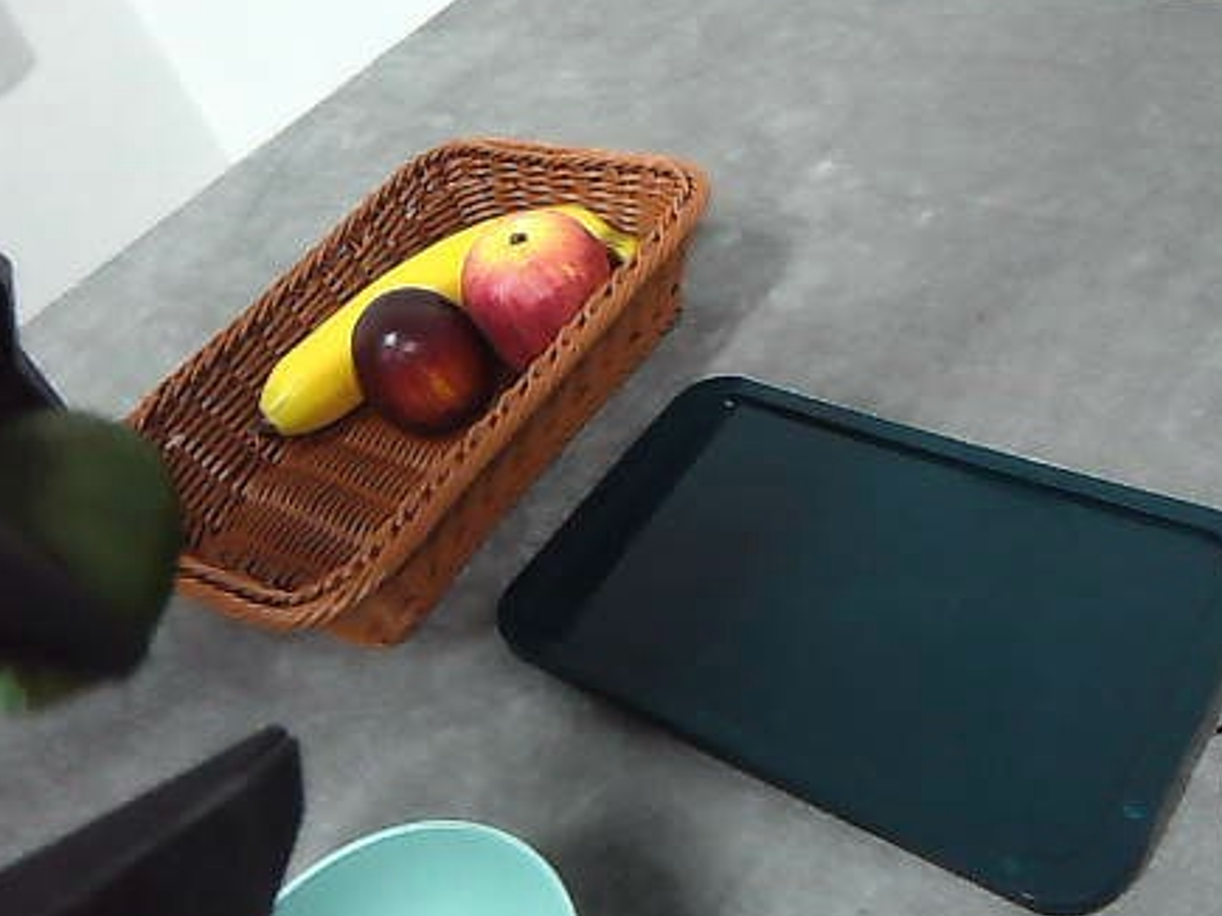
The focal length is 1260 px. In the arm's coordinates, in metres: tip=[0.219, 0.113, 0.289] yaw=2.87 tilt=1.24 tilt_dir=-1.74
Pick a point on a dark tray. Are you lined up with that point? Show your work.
Dark tray: at (897, 636)
Going straight down, the gripper lands: below the picture
Offset right in the picture ≈ -0.023 m
Offset up in the picture ≈ 0.234 m
Picture right, in the arm's axes = (cos(yaw), sin(yaw)) = (cos(2.87), sin(2.87)) = (-0.963, 0.268)
Picture up, in the arm's axes = (-sin(yaw), cos(yaw)) = (-0.268, -0.963)
Move = offset right * picture right + offset up * picture up = -0.023 * (-0.963, 0.268) + 0.234 * (-0.268, -0.963) = (-0.041, -0.232) m
Goal = tip + move = (0.219, 0.113) + (-0.041, -0.232) = (0.178, -0.119) m
Length of the move = sqrt((-0.041)^2 + (-0.232)^2) = 0.236 m
Lined up (within 0.02 m)? 0.236 >= 0.02, so no
